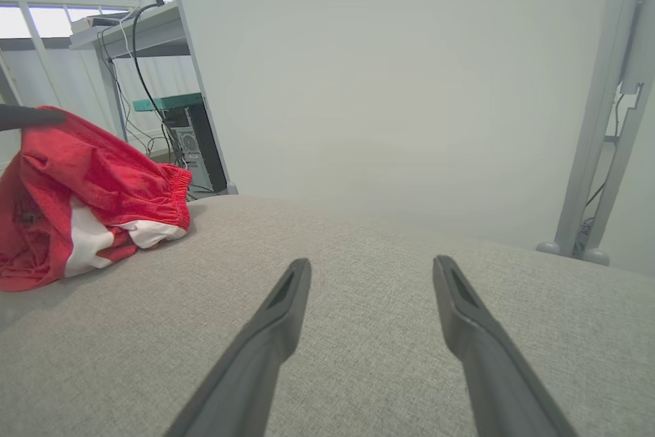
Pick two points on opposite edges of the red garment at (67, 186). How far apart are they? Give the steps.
Actual size ≈ 14.6 cm
Endpoints: (49, 127), (93, 268)
Size in pixels = √((93 - 49)² + (268 - 127)²) = 148 px
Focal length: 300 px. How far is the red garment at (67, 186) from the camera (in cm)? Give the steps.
Depth = focal length × actual size / size in pixels = 300 × 14.6 / 148 = 29.6 cm
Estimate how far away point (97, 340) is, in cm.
21.3
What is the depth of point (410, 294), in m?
0.233
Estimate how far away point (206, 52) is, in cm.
81.0
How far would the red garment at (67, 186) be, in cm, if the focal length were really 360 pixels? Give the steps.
Depth = focal length × actual size / size in pixels = 360 × 14.6 / 148 = 35.5 cm
